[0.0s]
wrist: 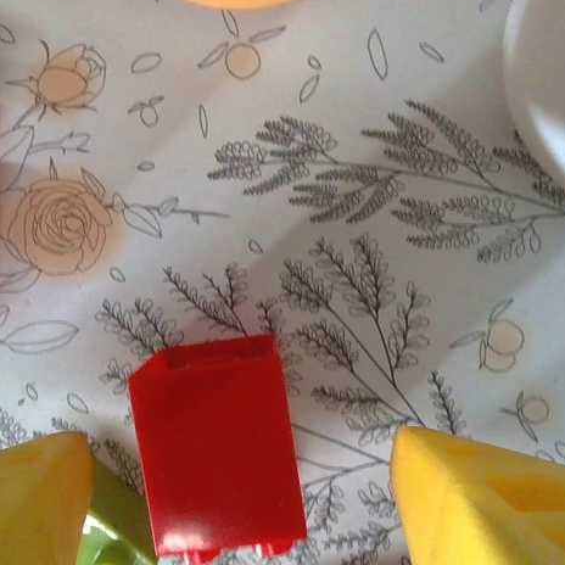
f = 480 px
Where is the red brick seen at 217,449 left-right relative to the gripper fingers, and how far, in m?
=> Left by 0.005 metres.
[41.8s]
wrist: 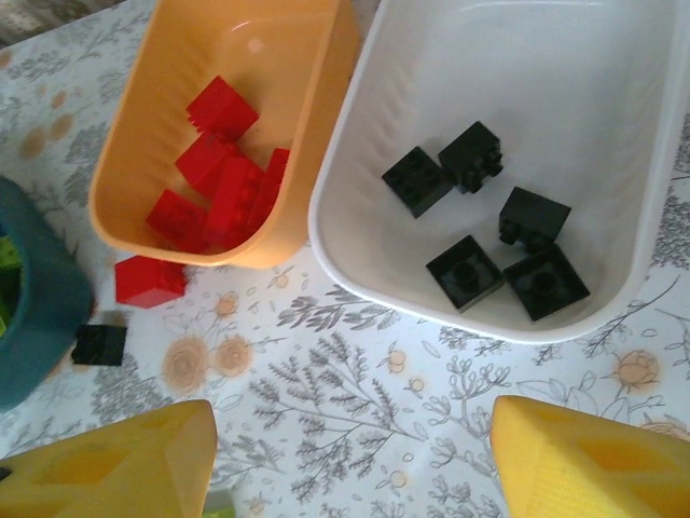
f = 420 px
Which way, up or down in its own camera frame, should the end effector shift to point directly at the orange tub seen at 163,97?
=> Up.
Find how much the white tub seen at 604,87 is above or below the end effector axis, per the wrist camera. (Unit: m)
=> Up by 0.058 metres.
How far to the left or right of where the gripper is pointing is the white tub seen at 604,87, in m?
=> Right by 0.159 metres.
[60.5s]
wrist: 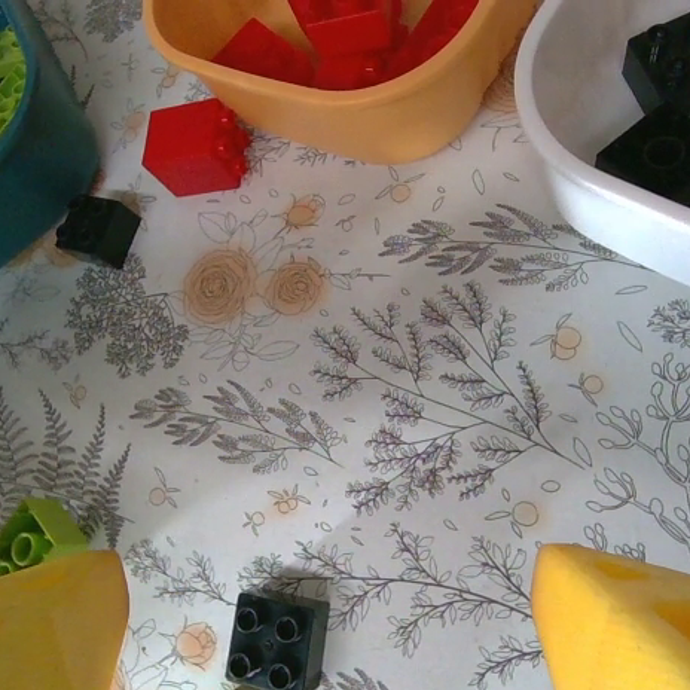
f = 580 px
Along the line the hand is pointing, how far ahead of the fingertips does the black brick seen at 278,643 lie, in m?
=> Around 0.080 metres.
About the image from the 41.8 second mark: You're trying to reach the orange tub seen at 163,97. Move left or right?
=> Left.
